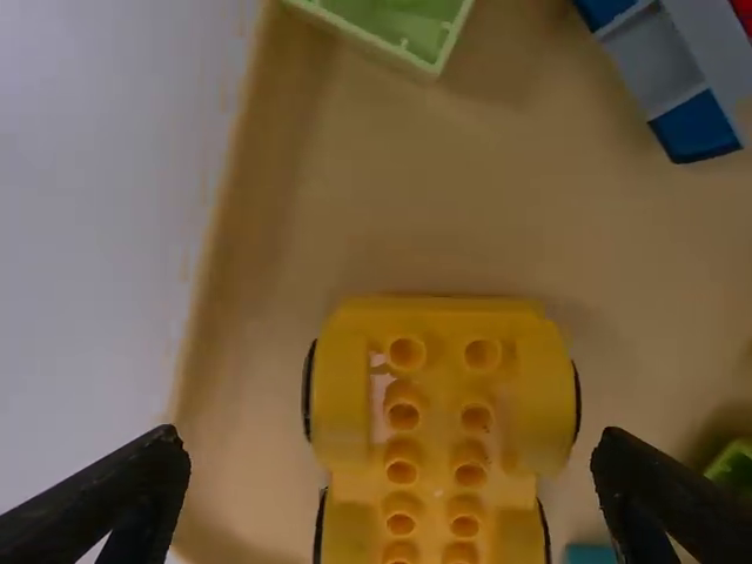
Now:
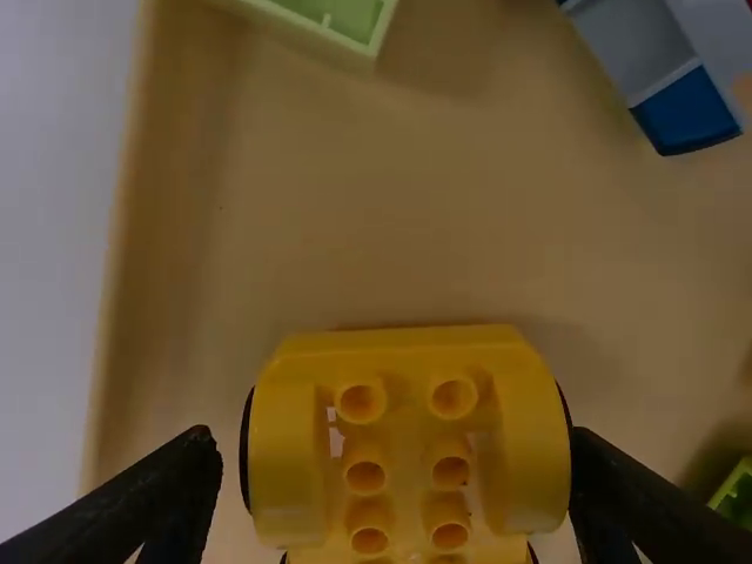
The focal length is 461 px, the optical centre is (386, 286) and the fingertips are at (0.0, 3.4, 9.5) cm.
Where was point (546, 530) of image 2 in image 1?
[552, 473]
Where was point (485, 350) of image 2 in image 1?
[510, 318]
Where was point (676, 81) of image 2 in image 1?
[687, 101]
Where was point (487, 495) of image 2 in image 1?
[504, 442]
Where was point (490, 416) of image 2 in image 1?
[511, 374]
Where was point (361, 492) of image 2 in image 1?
[399, 429]
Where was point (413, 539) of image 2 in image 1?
[438, 475]
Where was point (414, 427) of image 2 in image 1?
[447, 377]
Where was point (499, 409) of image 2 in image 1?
[519, 368]
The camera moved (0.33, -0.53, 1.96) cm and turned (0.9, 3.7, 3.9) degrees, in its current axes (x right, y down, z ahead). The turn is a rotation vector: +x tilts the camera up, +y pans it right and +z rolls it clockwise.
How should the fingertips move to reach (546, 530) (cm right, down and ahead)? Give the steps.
Same point in image 1: (552, 473)
Lens distortion: small
Corrected for the turn = (552, 473) rotated by (-0.9, -3.7, -3.9) degrees = (532, 467)
Parallax in y = 467 - 530 = -63 px
Pixels from centre = 467 - 286 = 181 px
Depth = (focal length · move down - pixels from centre · move ahead) / parallax = (461 · (-0.53) - 181 · 1.96) / (-63) = (-244.33 - 354.76) / (-63) = -599.09 / (-63) = 9.5 cm
Right of the camera = (x - centre x) · depth / focal length = (546 - 386) · 9.5 / 461 = 3.3 cm
Down from the camera = (y - centre y) · depth / focal length = (530 - 286) · 9.5 / 461 = 5.0 cm
Offset = (right, down, depth) - fingertips = (3.3, 5.0, 9.5) - (0.0, 3.4, 9.5) = (3.3, 1.6, 0.0) cm
Is that point where the fingertips would close? maybe
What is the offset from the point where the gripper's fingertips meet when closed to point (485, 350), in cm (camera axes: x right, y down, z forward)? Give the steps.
Same point in image 1: (510, 318)
Lens distortion: small
Corrected for the turn = (510, 318) rotated by (-0.9, -3.7, -3.9) degrees = (481, 317)
Parallax in y = 317 - 350 = -33 px
Pixels from centre = 317 - 286 = 31 px
Depth = (focal length · move down - pixels from centre · move ahead) / parallax = (461 · (-0.53) - 31 · 1.96) / (-33) = (-244.33 - 60.76) / (-33) = -305.09 / (-33) = 9.2 cm
Right of the camera = (x - centre x) · depth / focal length = (485 - 386) · 9.2 / 461 = 2.0 cm
Down from the camera = (y - centre y) · depth / focal length = (350 - 286) · 9.2 / 461 = 1.3 cm
Offset = (right, down, depth) - fingertips = (2.0, 1.3, 9.2) - (0.0, 3.4, 9.5) = (2.0, -2.1, -0.3) cm
Is that point where the fingertips would close? no
